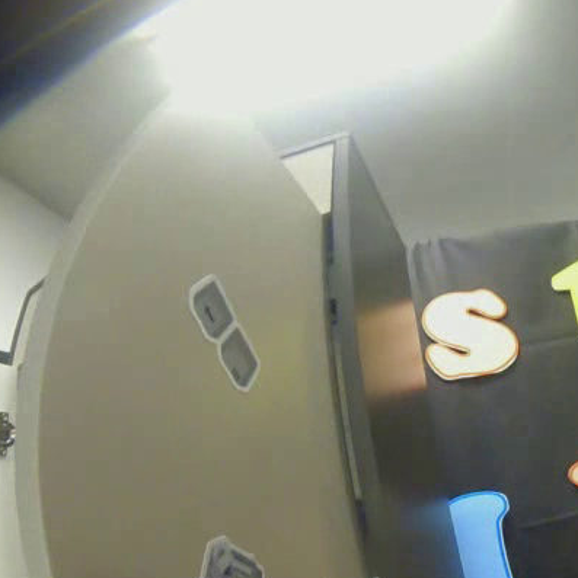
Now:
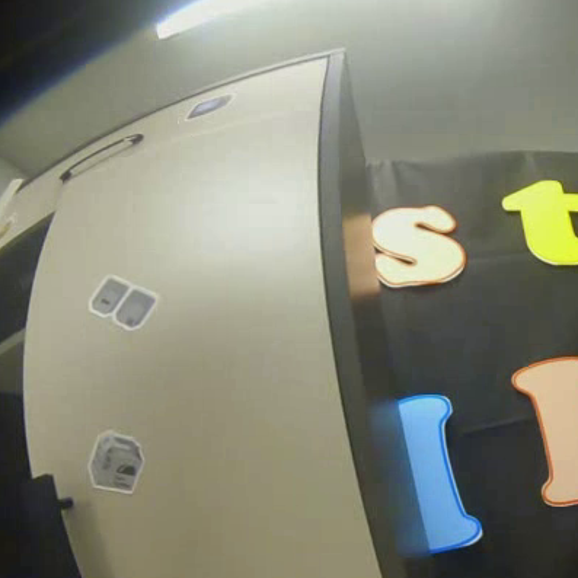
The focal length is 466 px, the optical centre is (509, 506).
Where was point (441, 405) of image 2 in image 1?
[498, 502]
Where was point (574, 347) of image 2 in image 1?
out of view
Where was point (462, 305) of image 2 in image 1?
[518, 396]
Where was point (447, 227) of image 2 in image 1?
[498, 312]
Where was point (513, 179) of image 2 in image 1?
[559, 254]
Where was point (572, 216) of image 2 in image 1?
out of view
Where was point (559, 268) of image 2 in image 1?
out of view
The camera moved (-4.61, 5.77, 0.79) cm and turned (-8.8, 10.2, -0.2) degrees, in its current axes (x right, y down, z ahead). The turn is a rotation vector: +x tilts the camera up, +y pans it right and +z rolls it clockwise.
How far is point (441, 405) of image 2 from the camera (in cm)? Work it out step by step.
In image 1: (498, 502)
Lens distortion: too large to triangulate
Depth by eye: about 78.2 cm
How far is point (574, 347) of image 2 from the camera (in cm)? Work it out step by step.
In image 1: out of view, so can't triangulate
Depth by eye: about 85.3 cm
